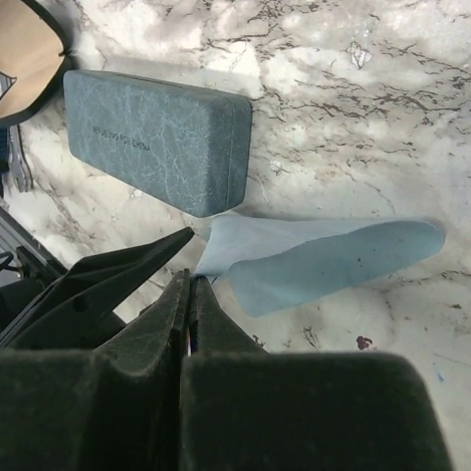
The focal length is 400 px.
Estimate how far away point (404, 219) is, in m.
0.174
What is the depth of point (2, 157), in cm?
52.3
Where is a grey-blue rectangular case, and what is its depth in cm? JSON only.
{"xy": [174, 140], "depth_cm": 21.9}
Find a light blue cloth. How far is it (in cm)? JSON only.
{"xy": [279, 264], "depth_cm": 23.4}
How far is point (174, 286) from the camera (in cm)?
12.9
